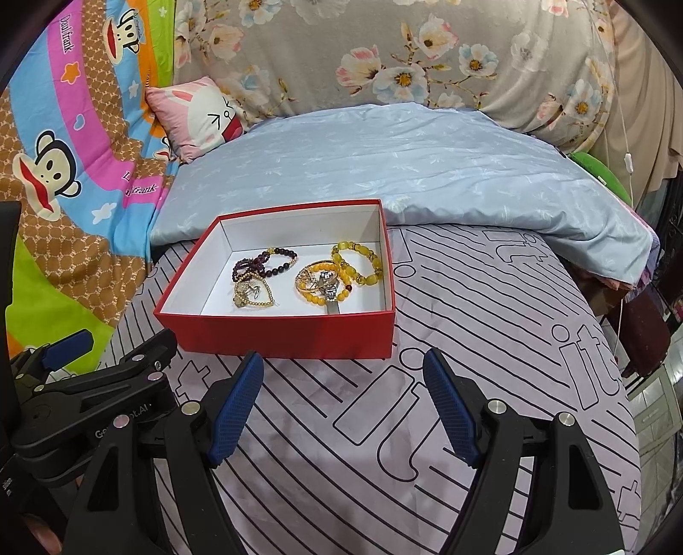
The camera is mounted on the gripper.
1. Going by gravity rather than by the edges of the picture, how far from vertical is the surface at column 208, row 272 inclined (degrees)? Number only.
1
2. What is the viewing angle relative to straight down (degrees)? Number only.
46
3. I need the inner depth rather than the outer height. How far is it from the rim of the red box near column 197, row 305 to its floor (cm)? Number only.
6.3
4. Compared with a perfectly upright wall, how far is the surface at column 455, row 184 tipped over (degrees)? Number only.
87
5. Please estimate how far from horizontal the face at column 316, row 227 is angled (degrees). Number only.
85
